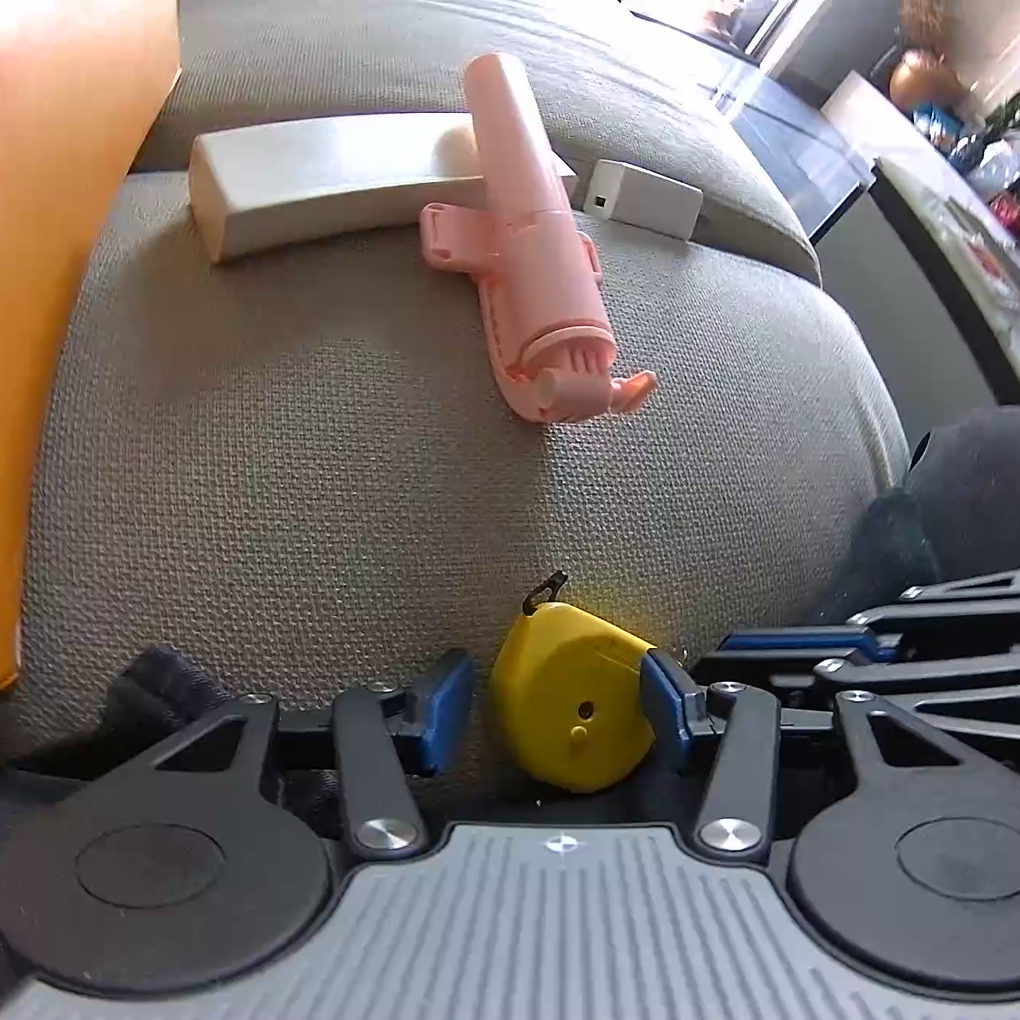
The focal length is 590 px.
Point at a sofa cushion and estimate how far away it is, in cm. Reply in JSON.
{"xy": [258, 86], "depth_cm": 18.9}
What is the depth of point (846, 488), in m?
0.254
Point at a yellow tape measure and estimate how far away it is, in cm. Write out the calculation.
Position in the image: (563, 685)
Edges: (517, 760), (623, 630)
Apparent span = √((623 - 517)² + (760 - 630)²) = 168 px
Physical span ≈ 4.1 cm
Distance from the camera = focal length · physical span / apparent span = 590 · 4.1 / 168 = 14.4 cm
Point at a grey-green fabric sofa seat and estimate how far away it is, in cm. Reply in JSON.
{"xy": [289, 476], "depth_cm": 14.4}
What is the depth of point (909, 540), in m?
0.212
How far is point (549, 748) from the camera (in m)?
0.132
